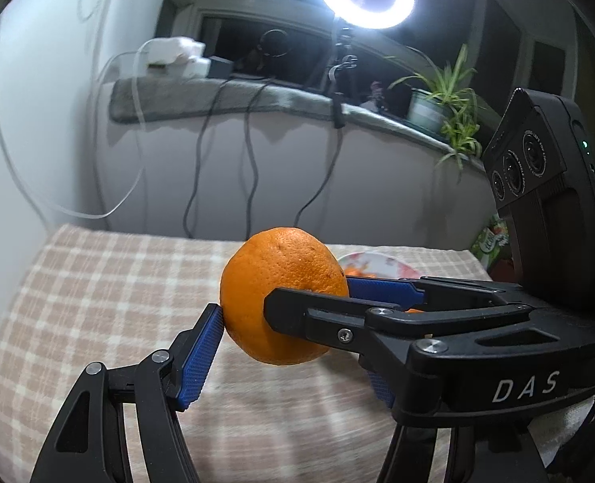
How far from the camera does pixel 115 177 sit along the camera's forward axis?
0.377 m

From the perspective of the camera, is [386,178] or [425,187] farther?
[425,187]

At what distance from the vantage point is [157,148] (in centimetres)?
37.4

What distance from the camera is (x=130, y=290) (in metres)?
0.213

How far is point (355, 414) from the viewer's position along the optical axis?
0.174 m

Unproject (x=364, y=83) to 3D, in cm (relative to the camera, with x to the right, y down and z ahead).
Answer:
(17.7, -40.9, 52.6)

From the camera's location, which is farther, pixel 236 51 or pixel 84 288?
pixel 236 51

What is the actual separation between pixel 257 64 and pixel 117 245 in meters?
1.080

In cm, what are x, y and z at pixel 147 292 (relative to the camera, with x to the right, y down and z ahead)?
(-15.6, 5.4, 21.9)

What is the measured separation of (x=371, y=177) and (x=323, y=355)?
0.418 m

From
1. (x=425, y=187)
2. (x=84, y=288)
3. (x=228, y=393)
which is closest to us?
(x=228, y=393)

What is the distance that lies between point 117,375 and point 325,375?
18.7 cm

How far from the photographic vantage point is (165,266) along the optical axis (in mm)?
253

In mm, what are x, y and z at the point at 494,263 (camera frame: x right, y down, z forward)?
(749, 82, 709)

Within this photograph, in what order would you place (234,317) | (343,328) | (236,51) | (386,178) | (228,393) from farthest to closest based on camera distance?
(236,51), (386,178), (228,393), (234,317), (343,328)

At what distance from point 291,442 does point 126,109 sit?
19.69 inches

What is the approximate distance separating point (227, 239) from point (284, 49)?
0.979 m

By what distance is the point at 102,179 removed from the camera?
368 mm

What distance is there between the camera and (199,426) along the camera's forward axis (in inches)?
5.41

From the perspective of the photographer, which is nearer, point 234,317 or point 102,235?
point 234,317

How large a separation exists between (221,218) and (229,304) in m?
0.420

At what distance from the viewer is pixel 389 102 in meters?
0.579

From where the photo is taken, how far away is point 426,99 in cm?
49.4
